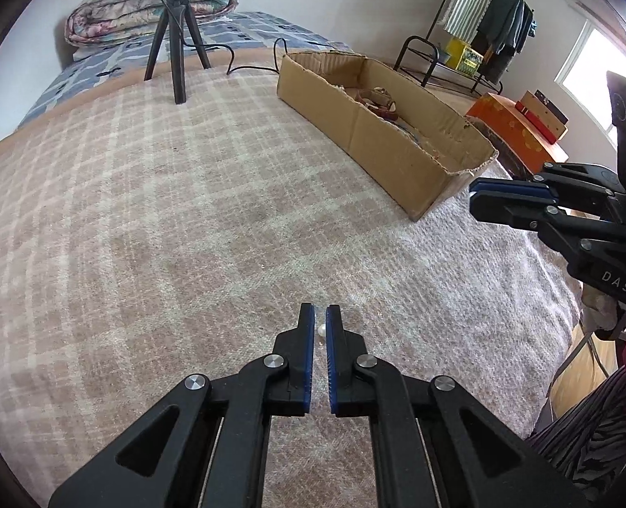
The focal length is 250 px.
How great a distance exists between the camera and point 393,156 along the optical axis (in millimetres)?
199

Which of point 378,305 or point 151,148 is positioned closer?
point 378,305

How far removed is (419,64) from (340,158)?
2.371 m

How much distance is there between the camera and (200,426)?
52mm

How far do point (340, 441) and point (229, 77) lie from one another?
0.454 meters

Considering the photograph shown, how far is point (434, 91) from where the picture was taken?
1524 mm

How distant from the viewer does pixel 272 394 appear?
0.067 m

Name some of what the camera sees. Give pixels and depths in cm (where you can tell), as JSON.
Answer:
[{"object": "orange box", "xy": [509, 128], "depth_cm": 105.9}, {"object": "clothes rack", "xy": [493, 26]}, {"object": "small white pearl earring", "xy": [321, 329]}, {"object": "checked blanket", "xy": [173, 218], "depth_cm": 17.1}]

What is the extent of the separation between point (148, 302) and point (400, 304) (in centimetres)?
17.7

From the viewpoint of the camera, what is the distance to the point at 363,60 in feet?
1.023

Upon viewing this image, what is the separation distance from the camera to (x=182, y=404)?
0.055 meters

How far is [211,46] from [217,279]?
2.070 feet

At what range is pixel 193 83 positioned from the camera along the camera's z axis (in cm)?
28.5

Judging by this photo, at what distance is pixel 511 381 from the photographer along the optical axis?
0.159m

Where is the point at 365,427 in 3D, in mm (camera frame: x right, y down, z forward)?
(32, 109, 129)

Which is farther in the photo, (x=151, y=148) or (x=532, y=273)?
(x=532, y=273)

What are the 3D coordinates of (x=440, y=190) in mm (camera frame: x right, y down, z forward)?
(103, -51, 183)

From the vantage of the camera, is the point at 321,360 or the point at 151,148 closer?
the point at 321,360
